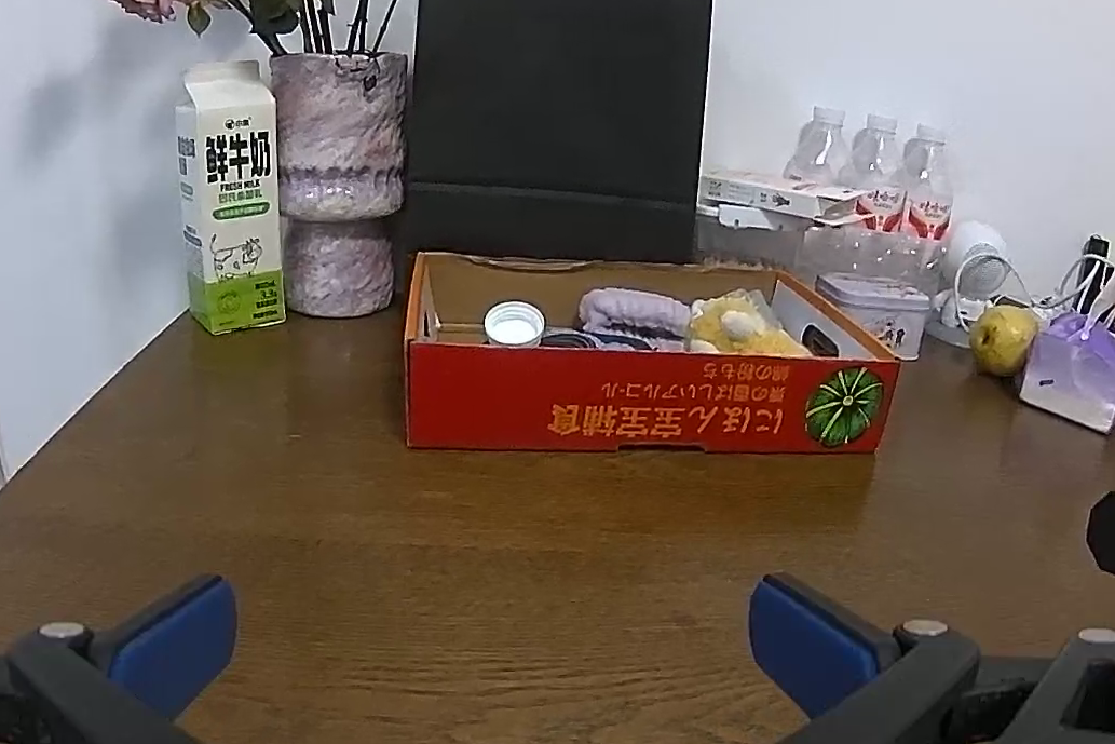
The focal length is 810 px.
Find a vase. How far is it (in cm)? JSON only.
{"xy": [338, 108], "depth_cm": 65.8}
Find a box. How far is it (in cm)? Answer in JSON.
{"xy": [471, 390], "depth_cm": 49.1}
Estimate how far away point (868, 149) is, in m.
0.764
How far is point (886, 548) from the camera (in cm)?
42.0
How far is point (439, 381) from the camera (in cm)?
48.7
